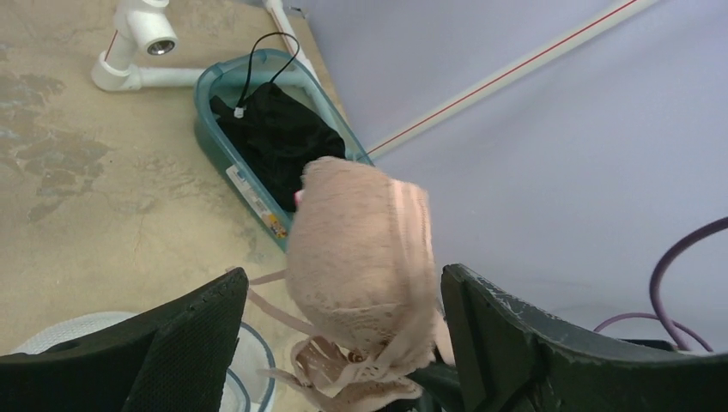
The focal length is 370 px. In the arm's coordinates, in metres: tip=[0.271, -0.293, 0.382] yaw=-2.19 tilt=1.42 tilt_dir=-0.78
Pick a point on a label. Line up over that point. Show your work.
Label: pixel (261, 209)
Where the gripper would land: (96, 357)
Gap right in the image ≈ 0.129 m
Gap up in the image ≈ 0.208 m
Image right, in the arm's axes = (cos(yaw), sin(yaw)) = (cos(-2.19), sin(-2.19)) = (-0.580, -0.814)
Image up, in the arm's axes = (-sin(yaw), cos(yaw)) = (0.814, -0.580)
Move = gap right × image right + gap up × image up = 0.129 × (-0.580, -0.814) + 0.208 × (0.814, -0.580) = (0.094, -0.226) m
New position = tip + move = (0.271, -0.293) + (0.094, -0.226) = (0.365, -0.519) m
Distance to move = √(0.094² + (-0.226)²) = 0.245 m
Already lined up (within 0.02 m)? 0.245 ≥ 0.02, so no
